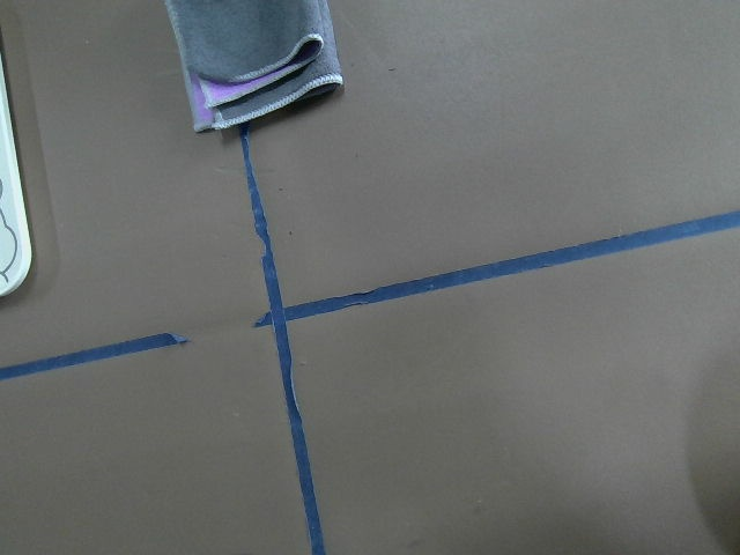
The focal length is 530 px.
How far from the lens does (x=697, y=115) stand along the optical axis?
0.341 m

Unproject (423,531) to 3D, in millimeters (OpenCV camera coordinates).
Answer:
(36, 174, 363)

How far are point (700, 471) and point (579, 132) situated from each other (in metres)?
0.228

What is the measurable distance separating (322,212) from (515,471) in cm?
22.2

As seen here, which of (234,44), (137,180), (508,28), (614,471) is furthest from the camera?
(137,180)

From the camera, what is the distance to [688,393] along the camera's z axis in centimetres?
33.4

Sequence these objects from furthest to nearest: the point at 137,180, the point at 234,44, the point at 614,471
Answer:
the point at 137,180 → the point at 234,44 → the point at 614,471

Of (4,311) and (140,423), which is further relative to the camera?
(4,311)

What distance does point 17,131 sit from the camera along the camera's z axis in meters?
0.447

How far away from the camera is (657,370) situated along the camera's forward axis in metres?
0.339

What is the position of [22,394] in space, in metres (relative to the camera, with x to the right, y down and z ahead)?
(-0.283, 0.097, 0.433)

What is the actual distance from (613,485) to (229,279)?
0.298 m

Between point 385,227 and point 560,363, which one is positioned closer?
point 560,363

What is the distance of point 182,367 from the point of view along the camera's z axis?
1.331ft

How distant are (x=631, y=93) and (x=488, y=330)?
18.2 cm

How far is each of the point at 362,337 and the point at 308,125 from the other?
0.526 ft

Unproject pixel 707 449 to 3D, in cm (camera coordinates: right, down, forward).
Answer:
(20.8, 10.8, 33.1)

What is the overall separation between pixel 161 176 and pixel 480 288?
0.259 m

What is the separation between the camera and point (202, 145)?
41.1cm

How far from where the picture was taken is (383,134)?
383mm

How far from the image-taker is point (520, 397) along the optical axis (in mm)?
355

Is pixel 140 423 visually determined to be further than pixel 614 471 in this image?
Yes

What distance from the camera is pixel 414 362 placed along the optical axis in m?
0.370
